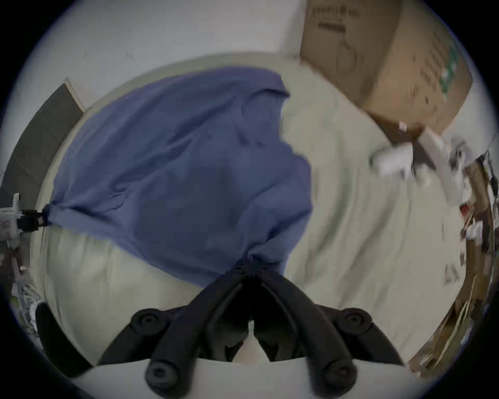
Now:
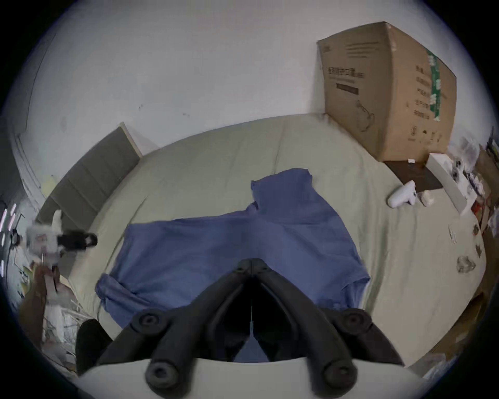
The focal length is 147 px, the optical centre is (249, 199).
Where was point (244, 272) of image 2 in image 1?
on the gripper
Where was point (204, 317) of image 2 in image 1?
on the gripper
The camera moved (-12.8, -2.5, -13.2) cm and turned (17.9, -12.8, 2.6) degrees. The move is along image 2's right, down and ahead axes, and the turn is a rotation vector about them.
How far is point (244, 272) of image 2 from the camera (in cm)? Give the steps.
In image 1: it moves with the camera, so can't triangulate
Estimated depth ≈ 8.8 cm
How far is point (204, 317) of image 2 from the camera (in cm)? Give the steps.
In image 1: it moves with the camera, so can't triangulate
Estimated depth ≈ 4.7 cm
